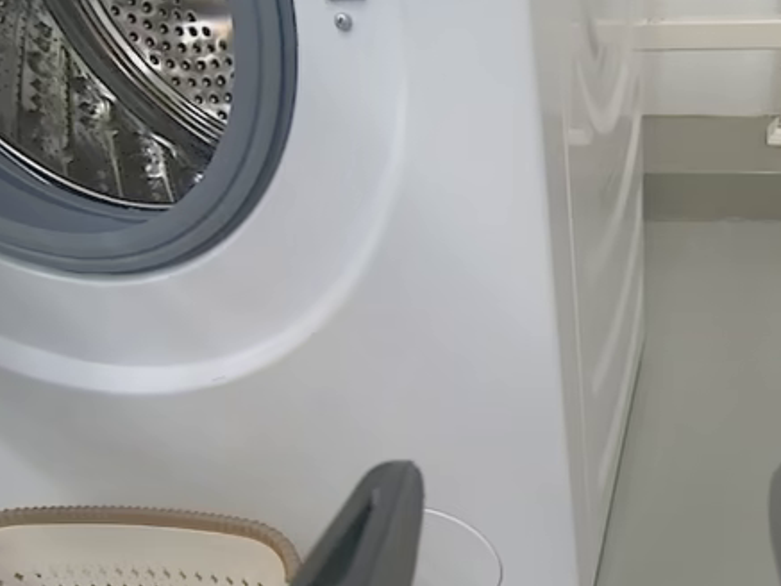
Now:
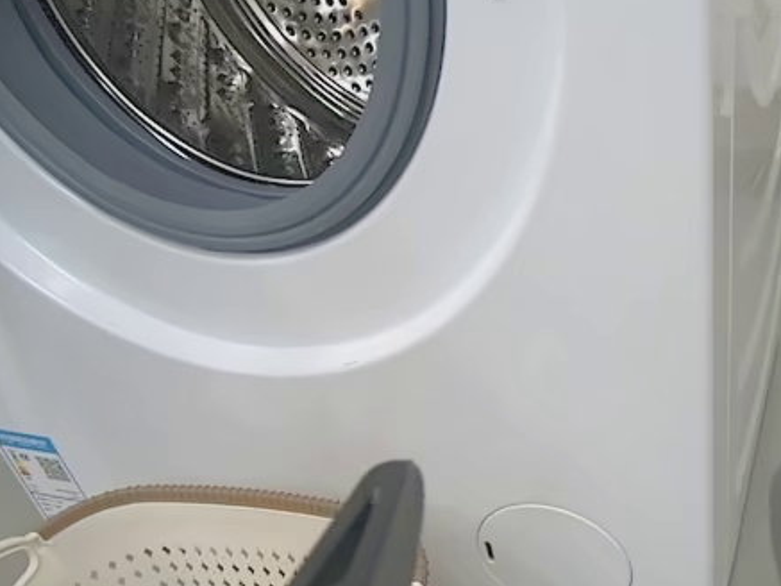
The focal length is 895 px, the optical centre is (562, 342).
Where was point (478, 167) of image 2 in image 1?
[333, 189]
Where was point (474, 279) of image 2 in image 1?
[334, 295]
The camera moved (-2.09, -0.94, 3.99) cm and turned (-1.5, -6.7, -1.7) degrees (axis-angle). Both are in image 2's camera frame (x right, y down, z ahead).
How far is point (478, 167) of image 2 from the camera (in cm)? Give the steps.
Match in image 1: (333, 189)
Lens distortion: small
Without the rotation = (333, 189) rotated by (1.5, 6.7, 1.7) degrees = (446, 163)
Disparity in x = 446 - 478 = -32 px
Pixels from centre = 446 - 562 = -116 px
Depth = (focal length × move right - pixels from centre × move ahead) / disparity = (895 × (-2.09) - (-116) × 3.99) / (-32) = (-1870.55 - (-462.84)) / (-32) = -1407.71 / (-32) = 44.0 cm
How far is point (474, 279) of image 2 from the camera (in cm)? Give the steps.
Match in image 1: (334, 295)
Lens distortion: small
Without the rotation = (334, 295) rotated by (1.5, 6.7, 1.7) degrees = (444, 268)
Disparity in x = 444 - 474 = -30 px
Pixels from centre = 444 - 562 = -118 px
Depth = (focal length × move right - pixels from centre × move ahead) / disparity = (895 × (-2.09) - (-118) × 3.99) / (-30) = (-1870.55 - (-470.82)) / (-30) = -1399.73 / (-30) = 46.7 cm
